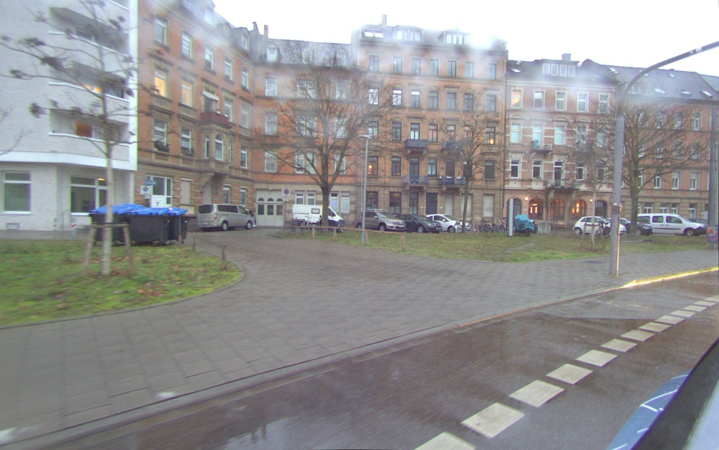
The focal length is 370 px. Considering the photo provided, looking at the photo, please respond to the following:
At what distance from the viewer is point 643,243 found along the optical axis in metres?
20.0

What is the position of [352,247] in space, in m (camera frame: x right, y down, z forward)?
(-0.08, 1.01, 14.50)

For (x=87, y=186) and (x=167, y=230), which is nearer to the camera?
(x=167, y=230)

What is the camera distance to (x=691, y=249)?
17571 mm

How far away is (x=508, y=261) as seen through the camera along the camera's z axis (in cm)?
1141

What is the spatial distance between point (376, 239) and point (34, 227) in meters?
19.9

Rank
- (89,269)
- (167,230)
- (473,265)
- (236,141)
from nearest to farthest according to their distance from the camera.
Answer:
(89,269) → (473,265) → (167,230) → (236,141)

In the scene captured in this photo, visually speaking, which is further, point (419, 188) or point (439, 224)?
point (419, 188)

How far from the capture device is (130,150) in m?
24.3

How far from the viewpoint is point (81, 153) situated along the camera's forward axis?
21.9 metres

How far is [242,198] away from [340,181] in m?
9.98

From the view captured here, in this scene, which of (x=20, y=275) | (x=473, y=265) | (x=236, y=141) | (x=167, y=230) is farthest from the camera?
(x=236, y=141)

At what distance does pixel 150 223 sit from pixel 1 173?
15012mm

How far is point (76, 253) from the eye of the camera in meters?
11.3

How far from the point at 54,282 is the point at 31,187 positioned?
20142 millimetres

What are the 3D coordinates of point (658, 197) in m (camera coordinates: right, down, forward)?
(34.49, -2.50, 42.15)

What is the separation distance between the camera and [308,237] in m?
19.8

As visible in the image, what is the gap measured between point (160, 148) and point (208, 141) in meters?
5.71

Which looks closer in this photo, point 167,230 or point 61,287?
point 61,287

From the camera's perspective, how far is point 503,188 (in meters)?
40.0

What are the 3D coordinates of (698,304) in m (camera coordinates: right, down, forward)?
(6.23, 1.46, 6.73)

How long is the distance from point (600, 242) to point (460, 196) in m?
19.6

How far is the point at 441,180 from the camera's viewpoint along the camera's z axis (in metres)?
39.0
